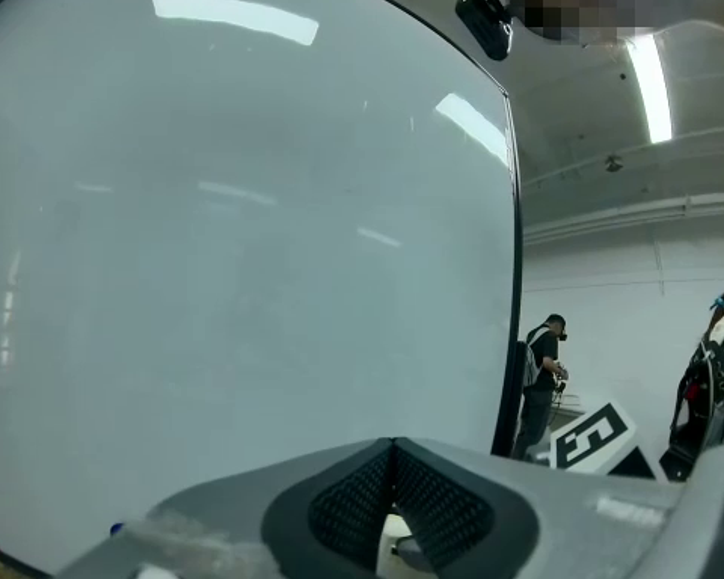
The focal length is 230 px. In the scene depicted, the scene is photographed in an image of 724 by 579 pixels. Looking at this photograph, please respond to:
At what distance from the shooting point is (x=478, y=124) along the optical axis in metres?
0.28

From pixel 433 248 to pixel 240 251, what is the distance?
16.8cm

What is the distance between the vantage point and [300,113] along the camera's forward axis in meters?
0.17

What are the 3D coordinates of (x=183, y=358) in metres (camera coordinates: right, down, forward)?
(-0.117, 0.041, 0.125)

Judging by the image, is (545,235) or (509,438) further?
(545,235)

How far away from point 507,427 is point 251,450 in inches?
13.14

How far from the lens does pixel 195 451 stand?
0.384 feet

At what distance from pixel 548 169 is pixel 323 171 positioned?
3.17m

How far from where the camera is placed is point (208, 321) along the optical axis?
0.14 m

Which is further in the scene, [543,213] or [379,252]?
[543,213]

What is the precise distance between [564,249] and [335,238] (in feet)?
11.67

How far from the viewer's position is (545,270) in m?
2.58

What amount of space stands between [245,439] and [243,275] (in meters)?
0.12

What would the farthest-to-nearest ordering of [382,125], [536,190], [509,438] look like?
[536,190] > [509,438] > [382,125]

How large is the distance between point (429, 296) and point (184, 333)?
0.650 ft

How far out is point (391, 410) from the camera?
0.18m

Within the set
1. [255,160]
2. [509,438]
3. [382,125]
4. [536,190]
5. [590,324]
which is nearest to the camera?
[255,160]

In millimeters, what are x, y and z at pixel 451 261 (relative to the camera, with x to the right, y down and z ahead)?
(93, -31, 227)

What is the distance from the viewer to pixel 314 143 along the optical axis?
6.85 inches

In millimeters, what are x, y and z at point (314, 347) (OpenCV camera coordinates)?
(-35, 42, 162)

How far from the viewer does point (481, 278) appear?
24.6cm

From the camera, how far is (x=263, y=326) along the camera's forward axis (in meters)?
0.15

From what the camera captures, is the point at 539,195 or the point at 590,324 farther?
the point at 539,195
